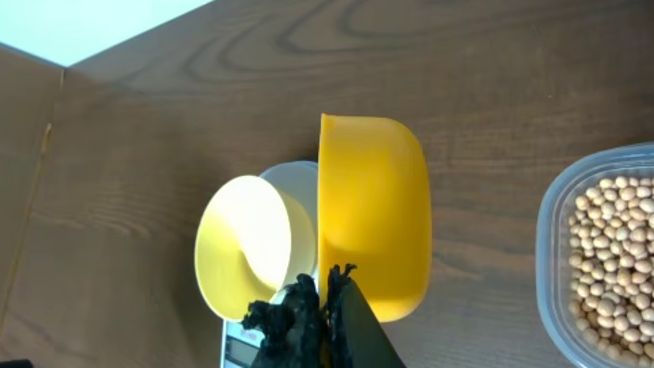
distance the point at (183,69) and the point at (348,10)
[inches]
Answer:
11.8 inches
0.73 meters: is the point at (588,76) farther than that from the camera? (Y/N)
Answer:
N
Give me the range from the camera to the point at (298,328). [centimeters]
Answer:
7.9 centimeters
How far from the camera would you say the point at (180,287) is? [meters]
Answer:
0.537 meters
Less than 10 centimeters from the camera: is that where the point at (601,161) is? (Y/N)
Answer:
N
